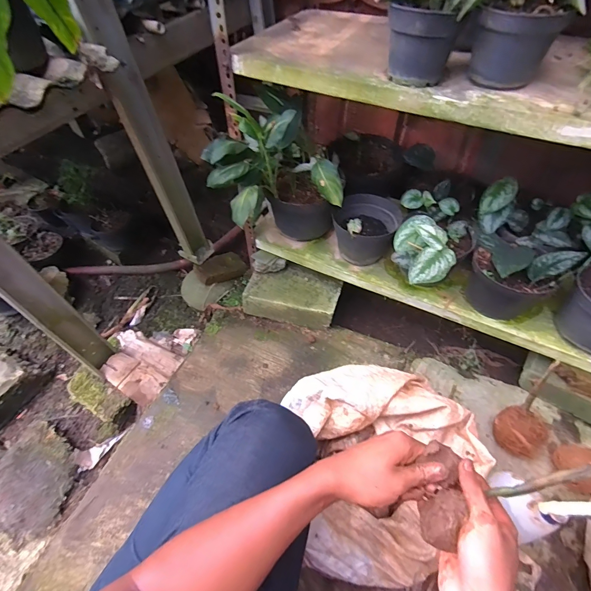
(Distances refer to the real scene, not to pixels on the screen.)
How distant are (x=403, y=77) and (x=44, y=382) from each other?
1127 millimetres

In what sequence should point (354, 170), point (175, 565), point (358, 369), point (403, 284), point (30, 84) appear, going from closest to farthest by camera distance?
point (175, 565) < point (30, 84) < point (358, 369) < point (403, 284) < point (354, 170)

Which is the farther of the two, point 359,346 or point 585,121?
point 359,346

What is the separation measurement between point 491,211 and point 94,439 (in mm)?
1107

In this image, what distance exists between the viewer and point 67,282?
1151 millimetres

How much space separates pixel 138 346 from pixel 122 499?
36.3 cm

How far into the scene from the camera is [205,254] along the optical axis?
1.131m

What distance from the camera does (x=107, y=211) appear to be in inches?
48.84

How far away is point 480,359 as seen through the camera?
1.005 metres

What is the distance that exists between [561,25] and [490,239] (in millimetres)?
415

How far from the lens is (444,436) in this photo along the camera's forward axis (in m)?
0.726

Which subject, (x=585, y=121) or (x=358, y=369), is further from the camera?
(x=358, y=369)

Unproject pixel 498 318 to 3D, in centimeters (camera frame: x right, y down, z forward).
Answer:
(46.9, 5.3, 79.9)

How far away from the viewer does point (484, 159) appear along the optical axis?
3.273 ft

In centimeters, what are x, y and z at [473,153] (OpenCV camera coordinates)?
(51.9, -41.5, 101.0)

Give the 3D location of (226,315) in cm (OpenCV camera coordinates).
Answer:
(-20.7, 6.1, 103.2)

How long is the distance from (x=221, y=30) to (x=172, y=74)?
663 mm

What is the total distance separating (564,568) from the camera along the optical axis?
0.636m

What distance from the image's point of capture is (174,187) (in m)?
0.969

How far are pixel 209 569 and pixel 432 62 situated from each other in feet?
2.353

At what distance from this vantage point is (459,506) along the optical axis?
14.52 inches

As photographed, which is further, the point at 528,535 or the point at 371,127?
the point at 371,127

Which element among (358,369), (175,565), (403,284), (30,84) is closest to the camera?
(175,565)
